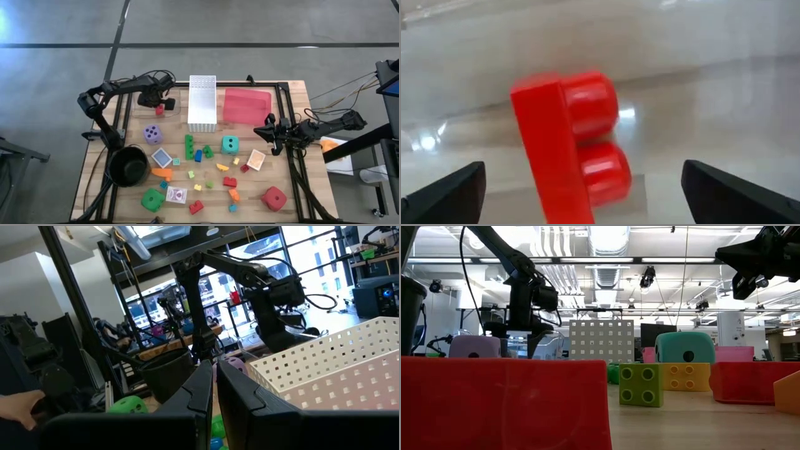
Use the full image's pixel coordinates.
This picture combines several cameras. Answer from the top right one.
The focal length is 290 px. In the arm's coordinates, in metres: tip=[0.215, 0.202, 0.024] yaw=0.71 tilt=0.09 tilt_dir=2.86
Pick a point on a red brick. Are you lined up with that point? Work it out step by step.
Red brick: at (571, 150)
Spot straight below the gripper: (586, 170)
Gap right in the picture ≈ -0.006 m
Gap up in the picture ≈ 0.010 m
Picture right, in the arm's axes = (cos(yaw), sin(yaw)) = (cos(0.71), sin(0.71)) = (0.758, 0.652)
Picture up, in the arm's axes = (-sin(yaw), cos(yaw)) = (-0.652, 0.758)
Move = gap right * picture right + gap up * picture up = -0.006 * (0.758, 0.652) + 0.010 * (-0.652, 0.758) = (-0.011, 0.004) m
New position = tip + move = (0.215, 0.202) + (-0.011, 0.004) = (0.204, 0.206) m
Distance to move = sqrt((-0.011)^2 + 0.004^2) = 0.012 m
Lined up (within 0.02 m)? 0.012 < 0.02, so yes
